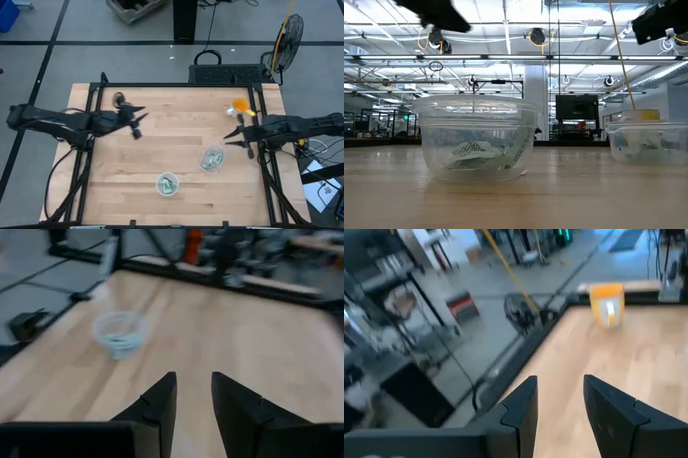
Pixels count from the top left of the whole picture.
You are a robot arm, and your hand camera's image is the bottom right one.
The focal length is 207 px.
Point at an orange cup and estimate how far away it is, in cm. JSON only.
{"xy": [607, 304], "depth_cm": 50.8}
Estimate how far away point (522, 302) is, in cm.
178.0
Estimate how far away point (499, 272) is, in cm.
479.5
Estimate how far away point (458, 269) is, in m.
5.94
